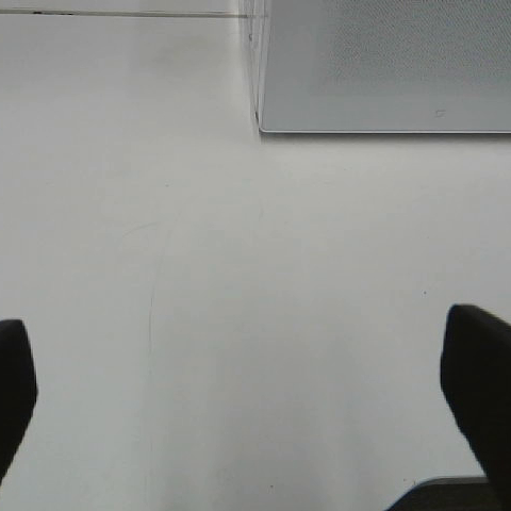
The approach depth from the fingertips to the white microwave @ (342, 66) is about 38.9cm.
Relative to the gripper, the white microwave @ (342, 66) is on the right.
